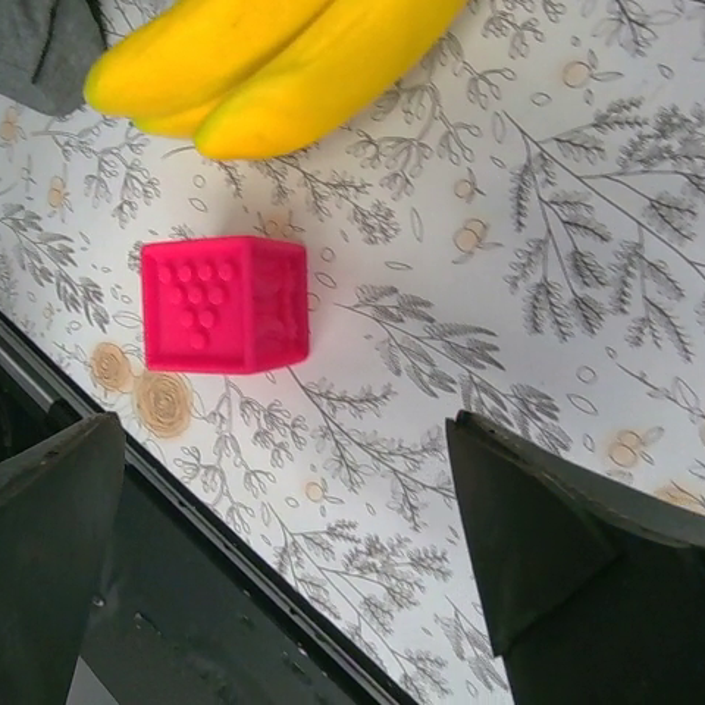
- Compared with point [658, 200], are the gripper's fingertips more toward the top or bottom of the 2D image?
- The gripper's fingertips are closer to the bottom edge than point [658, 200].
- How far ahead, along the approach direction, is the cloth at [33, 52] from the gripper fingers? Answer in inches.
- That'd be 9.4 in.
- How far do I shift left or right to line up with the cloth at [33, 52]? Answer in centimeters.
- It comes to 13.6 cm left.
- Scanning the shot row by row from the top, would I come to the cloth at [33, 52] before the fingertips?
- Yes.
